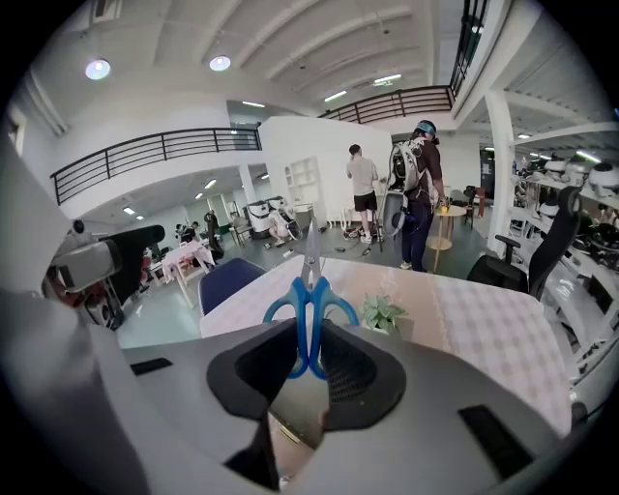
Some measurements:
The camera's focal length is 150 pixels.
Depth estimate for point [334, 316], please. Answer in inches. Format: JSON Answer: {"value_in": 14.3}
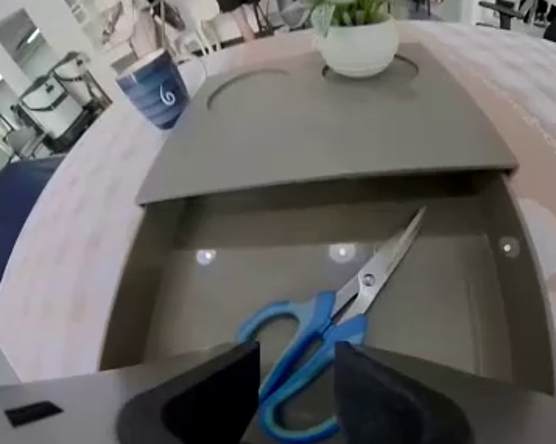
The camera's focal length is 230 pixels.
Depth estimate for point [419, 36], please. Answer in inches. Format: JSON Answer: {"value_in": 11.8}
